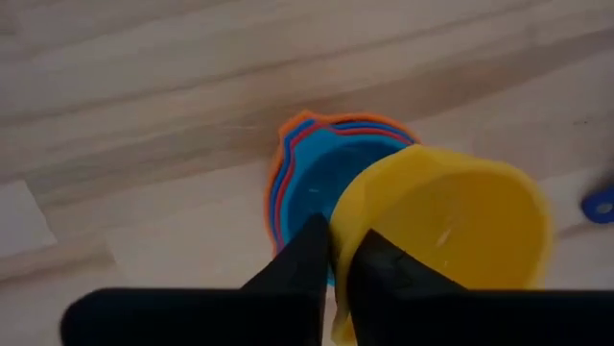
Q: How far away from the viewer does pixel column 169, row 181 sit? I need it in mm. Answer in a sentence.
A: Looking through the camera, pixel column 169, row 181 is about 183 millimeters away.
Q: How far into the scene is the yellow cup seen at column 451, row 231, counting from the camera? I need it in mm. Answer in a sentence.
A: The depth at the yellow cup seen at column 451, row 231 is 121 millimeters.
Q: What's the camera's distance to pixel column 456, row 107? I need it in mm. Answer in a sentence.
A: The picture puts pixel column 456, row 107 at a depth of 196 millimeters.
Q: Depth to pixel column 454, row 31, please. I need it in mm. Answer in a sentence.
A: The distance between the lens and pixel column 454, row 31 is 183 millimeters.
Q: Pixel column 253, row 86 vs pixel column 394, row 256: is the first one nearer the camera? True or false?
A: false
